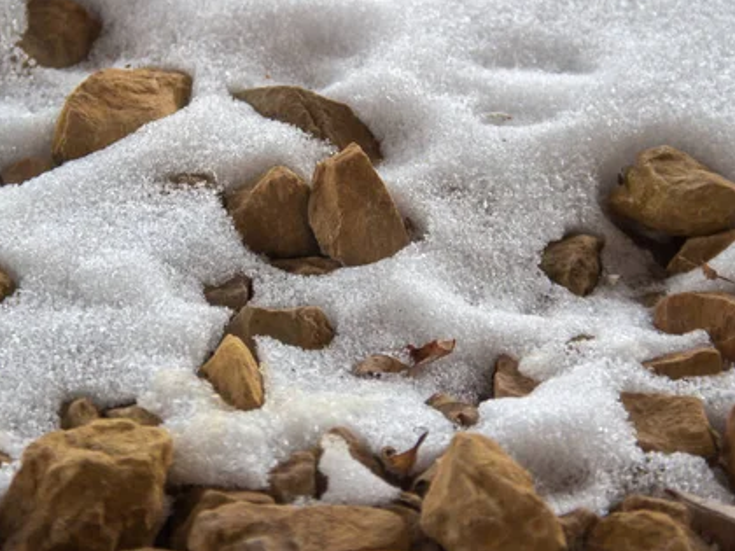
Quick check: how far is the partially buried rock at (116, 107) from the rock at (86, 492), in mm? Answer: Around 214 millimeters
